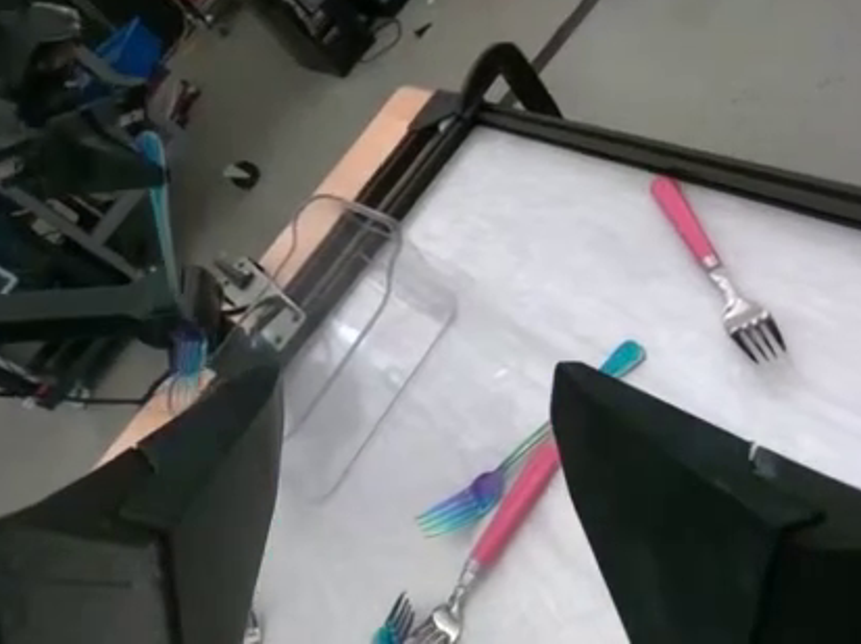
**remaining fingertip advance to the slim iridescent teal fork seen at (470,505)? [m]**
0.306

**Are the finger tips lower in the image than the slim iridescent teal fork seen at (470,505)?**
no

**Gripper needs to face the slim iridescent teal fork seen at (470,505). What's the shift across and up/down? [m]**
0.076 right, 0.278 down

